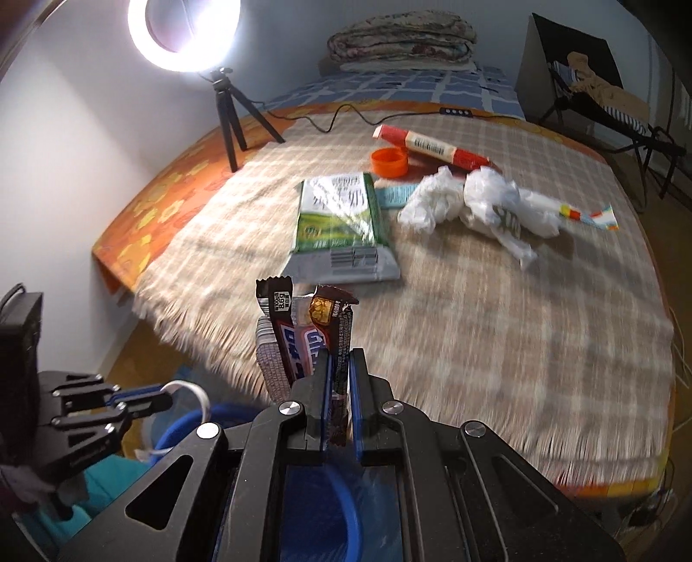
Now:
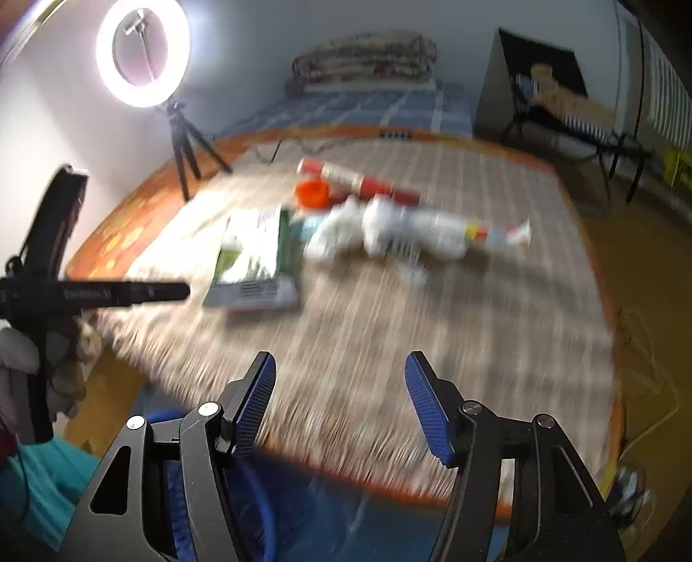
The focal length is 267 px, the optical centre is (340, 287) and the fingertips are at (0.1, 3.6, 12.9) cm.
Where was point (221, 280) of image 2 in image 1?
[304, 251]
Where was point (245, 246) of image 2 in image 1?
[331, 212]
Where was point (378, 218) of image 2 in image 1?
[490, 188]
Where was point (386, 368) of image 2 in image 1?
[500, 350]
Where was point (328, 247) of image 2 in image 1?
[427, 218]
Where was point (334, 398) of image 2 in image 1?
[451, 383]
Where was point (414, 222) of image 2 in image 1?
[520, 195]
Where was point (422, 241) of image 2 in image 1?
[523, 217]
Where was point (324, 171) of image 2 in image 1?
[409, 138]
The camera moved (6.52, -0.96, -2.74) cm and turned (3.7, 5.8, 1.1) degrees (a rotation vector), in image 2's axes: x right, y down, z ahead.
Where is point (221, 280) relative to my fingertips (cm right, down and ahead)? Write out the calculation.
In image 1: (304, 251)
Lens distortion: too large to triangulate
Estimated depth ~ 24.0 cm
Right of the camera ~ -11.5 cm
Down from the camera ~ -0.6 cm
Offset = (right, down, depth) - fingertips = (-11.5, -0.6, 24.0) - (0.1, 3.6, 12.9) = (-11.6, -4.2, 11.1) cm
Would closing now pinch that exact spot? no
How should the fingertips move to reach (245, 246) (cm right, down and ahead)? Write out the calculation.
In image 1: (331, 212)
Lens distortion: too large to triangulate
Estimated depth ~ 26.6 cm
Right of the camera ~ -10.0 cm
Down from the camera ~ -4.3 cm
Offset = (right, down, depth) - fingertips = (-10.0, -4.3, 26.6) - (0.1, 3.6, 12.9) = (-10.1, -7.9, 13.7) cm
Would closing now pinch that exact spot? no
